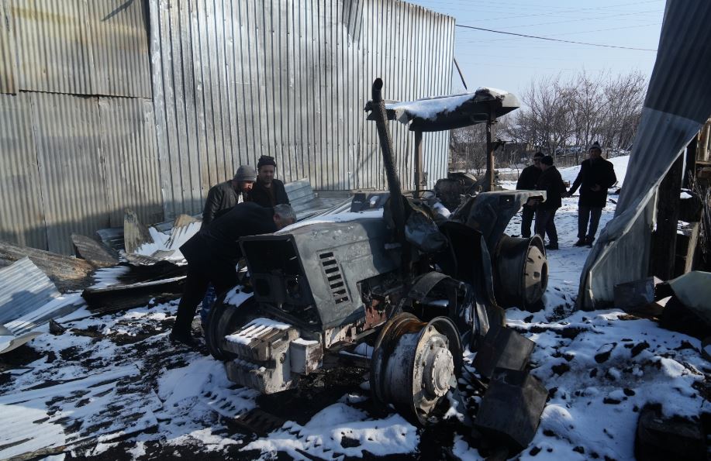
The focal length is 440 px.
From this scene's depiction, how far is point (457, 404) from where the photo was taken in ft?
9.77

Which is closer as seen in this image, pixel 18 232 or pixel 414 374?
pixel 414 374

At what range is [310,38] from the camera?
31.0 feet

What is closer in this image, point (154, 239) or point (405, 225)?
point (405, 225)

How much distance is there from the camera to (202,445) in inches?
107

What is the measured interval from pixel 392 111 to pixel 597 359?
135 inches

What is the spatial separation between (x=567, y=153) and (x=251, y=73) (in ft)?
84.2

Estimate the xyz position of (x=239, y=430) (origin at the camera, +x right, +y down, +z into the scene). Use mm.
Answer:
(-760, 1308, 2885)

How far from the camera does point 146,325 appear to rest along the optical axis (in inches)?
193

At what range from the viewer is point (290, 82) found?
9234 mm

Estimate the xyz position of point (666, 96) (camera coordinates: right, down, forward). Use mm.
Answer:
(2846, -1228, 4039)

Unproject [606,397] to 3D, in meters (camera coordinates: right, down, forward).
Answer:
(1.58, 1.06, 2.78)

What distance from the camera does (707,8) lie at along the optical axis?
147 inches

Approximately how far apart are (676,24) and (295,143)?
22.8ft

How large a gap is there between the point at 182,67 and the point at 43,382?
231 inches

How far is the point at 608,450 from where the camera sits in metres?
2.43

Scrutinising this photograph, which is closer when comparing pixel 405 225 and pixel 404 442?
pixel 404 442

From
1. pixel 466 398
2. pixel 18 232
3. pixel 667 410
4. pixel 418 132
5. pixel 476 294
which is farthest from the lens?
pixel 18 232

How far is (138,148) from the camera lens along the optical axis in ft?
24.5

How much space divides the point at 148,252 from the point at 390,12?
26.2 feet

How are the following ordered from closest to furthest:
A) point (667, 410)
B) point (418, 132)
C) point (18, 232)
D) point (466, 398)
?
point (667, 410) < point (466, 398) < point (418, 132) < point (18, 232)

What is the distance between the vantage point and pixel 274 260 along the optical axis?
3.11 metres

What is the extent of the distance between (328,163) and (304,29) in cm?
288
